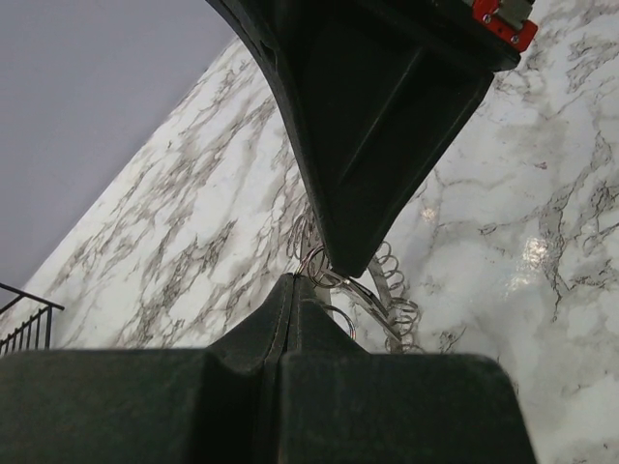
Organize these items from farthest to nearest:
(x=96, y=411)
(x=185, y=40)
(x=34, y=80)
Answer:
1. (x=185, y=40)
2. (x=34, y=80)
3. (x=96, y=411)

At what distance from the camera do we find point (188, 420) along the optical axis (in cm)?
3.3

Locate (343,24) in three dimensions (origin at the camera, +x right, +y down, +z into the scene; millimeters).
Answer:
(9, -62, 109)

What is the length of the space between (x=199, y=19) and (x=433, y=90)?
69.2 cm

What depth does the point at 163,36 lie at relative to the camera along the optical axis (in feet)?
2.080

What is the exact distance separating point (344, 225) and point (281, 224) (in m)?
0.264

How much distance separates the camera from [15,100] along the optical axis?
1.688 feet

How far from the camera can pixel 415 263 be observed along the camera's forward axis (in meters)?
0.303

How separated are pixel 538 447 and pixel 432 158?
0.188 m

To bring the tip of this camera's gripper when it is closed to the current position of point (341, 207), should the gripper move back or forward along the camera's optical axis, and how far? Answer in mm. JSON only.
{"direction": "back", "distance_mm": 18}

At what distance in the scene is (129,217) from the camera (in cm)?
54.4

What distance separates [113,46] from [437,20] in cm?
63.8

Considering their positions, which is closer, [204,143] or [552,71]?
[552,71]

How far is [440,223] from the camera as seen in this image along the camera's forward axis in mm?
311

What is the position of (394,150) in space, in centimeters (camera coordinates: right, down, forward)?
(2.7, -2.8, 12.5)

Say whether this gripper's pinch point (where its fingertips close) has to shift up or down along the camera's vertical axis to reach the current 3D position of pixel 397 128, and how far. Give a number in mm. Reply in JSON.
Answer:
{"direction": "up", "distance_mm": 54}

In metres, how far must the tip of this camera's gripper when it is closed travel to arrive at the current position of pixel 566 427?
0.182

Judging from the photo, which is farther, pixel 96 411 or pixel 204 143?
pixel 204 143

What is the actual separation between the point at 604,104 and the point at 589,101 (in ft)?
0.037

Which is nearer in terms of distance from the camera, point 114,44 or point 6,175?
point 6,175

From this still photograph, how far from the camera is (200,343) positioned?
36.0 centimetres

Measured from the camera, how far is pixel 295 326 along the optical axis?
0.093 metres

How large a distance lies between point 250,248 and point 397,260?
0.160 m

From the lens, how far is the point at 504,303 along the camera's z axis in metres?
0.257

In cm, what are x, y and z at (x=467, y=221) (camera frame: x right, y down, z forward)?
(12.4, -1.2, 30.1)

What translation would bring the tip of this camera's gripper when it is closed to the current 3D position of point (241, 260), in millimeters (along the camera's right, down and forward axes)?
(-67, 6, 244)

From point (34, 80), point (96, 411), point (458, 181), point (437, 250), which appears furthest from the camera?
point (34, 80)
